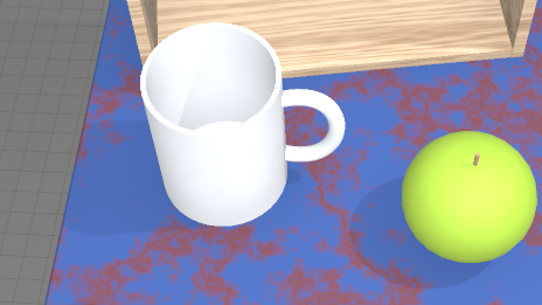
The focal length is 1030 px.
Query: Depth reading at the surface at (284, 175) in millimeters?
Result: Roughly 658 mm
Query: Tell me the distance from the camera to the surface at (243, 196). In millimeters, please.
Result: Roughly 629 mm
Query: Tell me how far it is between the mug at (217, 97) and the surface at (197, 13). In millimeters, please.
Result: Roughly 98 mm
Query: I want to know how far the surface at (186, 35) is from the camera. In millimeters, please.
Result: Roughly 612 mm
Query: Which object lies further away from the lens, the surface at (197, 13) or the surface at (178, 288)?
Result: The surface at (197, 13)
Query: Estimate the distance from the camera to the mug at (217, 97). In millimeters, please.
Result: Roughly 671 mm
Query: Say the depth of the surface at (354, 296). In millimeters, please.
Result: Roughly 623 mm
